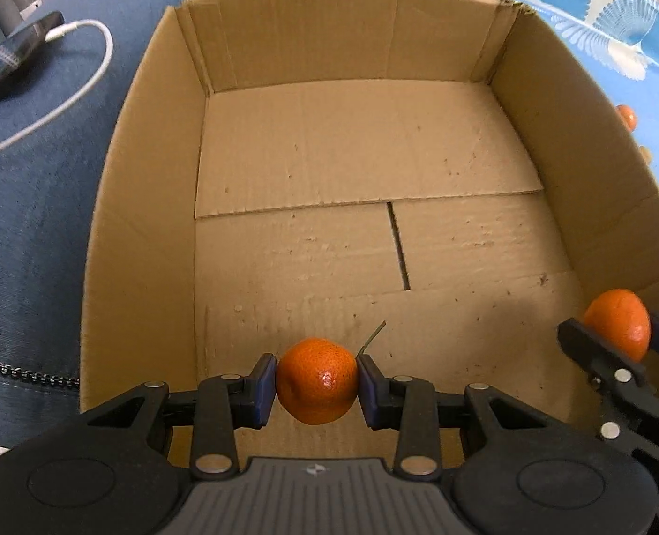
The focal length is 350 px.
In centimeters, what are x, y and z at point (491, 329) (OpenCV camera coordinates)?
(10.4, 3.9, 20.3)

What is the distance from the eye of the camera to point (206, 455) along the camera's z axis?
0.060 metres

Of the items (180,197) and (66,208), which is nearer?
(66,208)

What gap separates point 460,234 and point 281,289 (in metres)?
0.126

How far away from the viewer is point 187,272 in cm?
20.5

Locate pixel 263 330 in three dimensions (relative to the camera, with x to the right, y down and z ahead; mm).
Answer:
(-40, 37, 203)

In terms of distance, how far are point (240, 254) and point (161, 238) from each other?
0.192 feet

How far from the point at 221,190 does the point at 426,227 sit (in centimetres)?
14.5

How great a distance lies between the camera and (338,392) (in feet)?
0.407

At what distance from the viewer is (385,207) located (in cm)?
23.7

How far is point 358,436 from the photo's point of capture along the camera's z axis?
0.181 metres

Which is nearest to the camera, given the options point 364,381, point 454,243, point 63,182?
point 364,381

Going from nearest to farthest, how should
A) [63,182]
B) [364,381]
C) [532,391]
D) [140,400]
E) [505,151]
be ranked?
[140,400], [364,381], [63,182], [532,391], [505,151]

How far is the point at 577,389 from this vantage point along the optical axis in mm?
183

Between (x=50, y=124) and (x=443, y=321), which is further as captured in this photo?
(x=443, y=321)

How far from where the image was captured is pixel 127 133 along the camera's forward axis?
139mm

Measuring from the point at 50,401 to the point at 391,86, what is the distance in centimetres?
33.9

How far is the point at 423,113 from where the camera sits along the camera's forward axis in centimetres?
26.6

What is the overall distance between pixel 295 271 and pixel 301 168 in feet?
0.257

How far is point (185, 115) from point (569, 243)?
0.973 ft

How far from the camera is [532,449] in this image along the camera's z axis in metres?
0.057

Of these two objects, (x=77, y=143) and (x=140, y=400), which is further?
(x=77, y=143)

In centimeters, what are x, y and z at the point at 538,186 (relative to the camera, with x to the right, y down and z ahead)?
(16.6, -6.5, 23.6)
